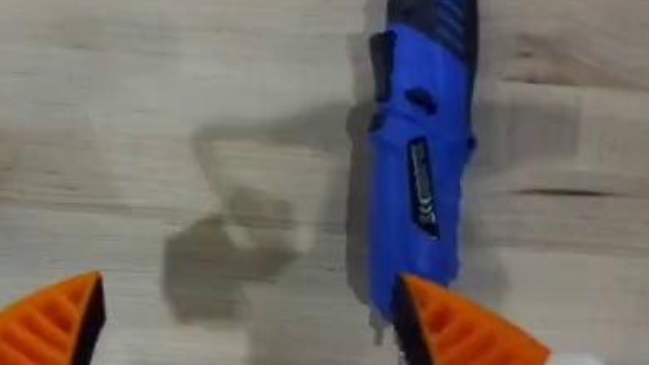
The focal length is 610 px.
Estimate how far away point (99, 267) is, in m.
0.361
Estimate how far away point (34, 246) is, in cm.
35.9
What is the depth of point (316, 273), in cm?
35.9
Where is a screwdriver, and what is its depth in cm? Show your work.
Position in the image: (422, 131)
Edge pixels: (365, 142), (474, 146)
Apparent size = √((474 - 365)² + (146 - 142)²) = 109 px
Physical size ≈ 5.6 cm
Depth = focal length · physical size / apparent size = 610 · 5.6 / 109 = 31.3 cm
